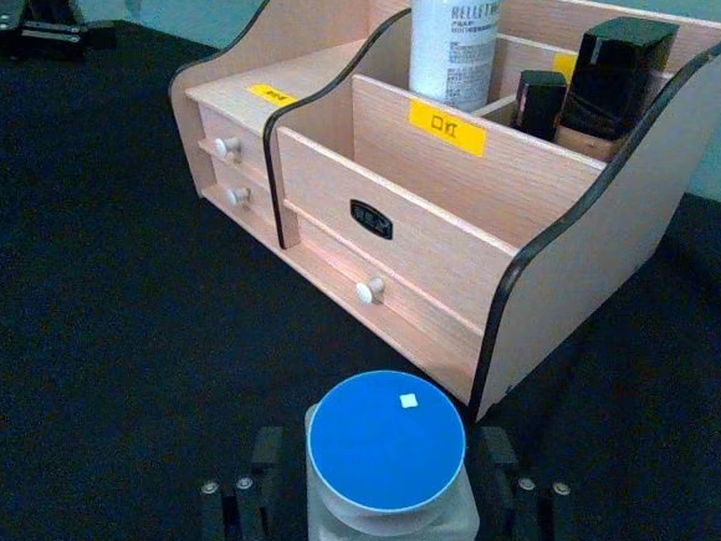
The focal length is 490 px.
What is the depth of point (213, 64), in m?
0.34
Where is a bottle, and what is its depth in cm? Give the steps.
Pixel: (454, 20)
Edges: (412, 47), (494, 50)
Size in the image = √((494 − 412)² + (50 − 47)²) = 82 px
Physical size ≈ 4.2 cm
Depth = focal length × physical size / size in the image = 490 × 4.2 / 82 = 25.1 cm
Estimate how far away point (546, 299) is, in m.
0.21
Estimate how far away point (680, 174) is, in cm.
26.3
